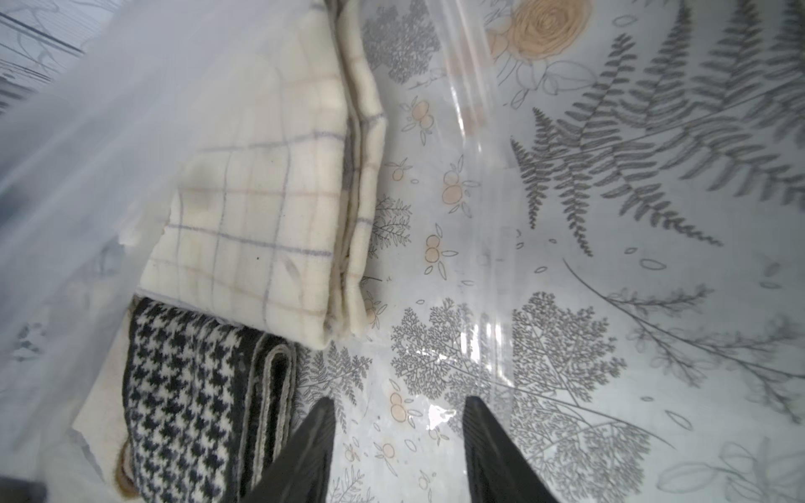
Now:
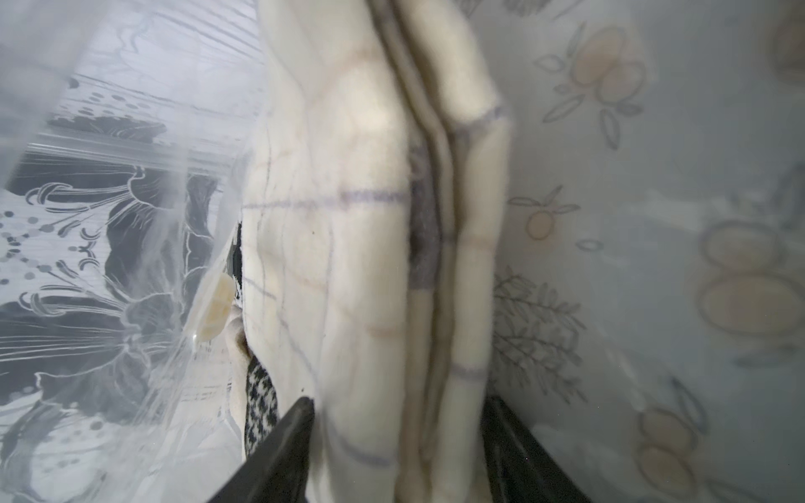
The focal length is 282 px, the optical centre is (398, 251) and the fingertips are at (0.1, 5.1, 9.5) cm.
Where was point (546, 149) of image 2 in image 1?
[402, 142]
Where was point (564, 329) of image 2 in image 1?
[404, 216]
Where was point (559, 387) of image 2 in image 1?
[402, 241]
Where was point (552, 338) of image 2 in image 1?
[400, 221]
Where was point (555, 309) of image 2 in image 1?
[402, 209]
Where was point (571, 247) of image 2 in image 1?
[409, 182]
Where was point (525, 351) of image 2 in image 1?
[389, 230]
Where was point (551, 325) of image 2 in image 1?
[400, 216]
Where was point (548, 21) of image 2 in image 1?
[405, 89]
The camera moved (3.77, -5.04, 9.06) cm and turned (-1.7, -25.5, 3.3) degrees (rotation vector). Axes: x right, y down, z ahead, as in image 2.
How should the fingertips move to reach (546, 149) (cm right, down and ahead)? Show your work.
In image 1: (402, 142)
Lens distortion: small, but non-square pixels can throw off triangulation
Depth ≈ 8.3 cm
Right of the camera ≈ 4.4 cm
Down from the camera ≈ -2.8 cm
From the fingertips = (right, down, depth) - fingertips = (4.4, -2.8, 8.3) - (0.1, 5.1, 9.5) = (4.3, -7.9, -1.2) cm
Between the fingers? no
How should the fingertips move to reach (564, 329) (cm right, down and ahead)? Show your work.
In image 1: (404, 216)
Lens distortion: small, but non-square pixels can throw off triangulation
Depth ≈ 7.8 cm
Right of the camera ≈ 4.6 cm
Down from the camera ≈ 2.0 cm
From the fingertips = (right, down, depth) - fingertips = (4.6, 2.0, 7.8) - (0.1, 5.1, 9.5) = (4.5, -3.1, -1.7) cm
Between the fingers? no
